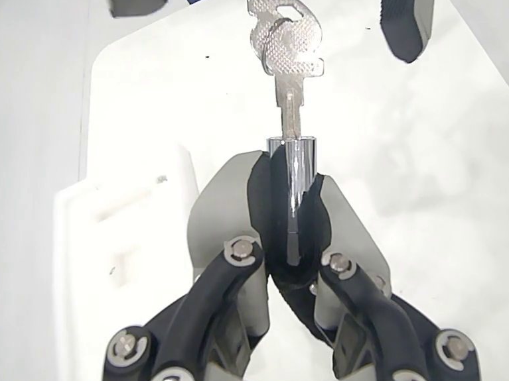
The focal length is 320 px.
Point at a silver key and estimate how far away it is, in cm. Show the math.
Pixel: (286, 38)
Edges: (263, 68), (323, 63)
Apparent size = √((323 - 263)² + (68 - 63)²) = 60 px
Physical size ≈ 2.2 cm
Distance = focal length · physical size / apparent size = 320 · 2.2 / 60 = 11.7 cm
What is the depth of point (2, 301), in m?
1.24
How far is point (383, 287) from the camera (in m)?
0.09
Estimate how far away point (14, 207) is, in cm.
140.5
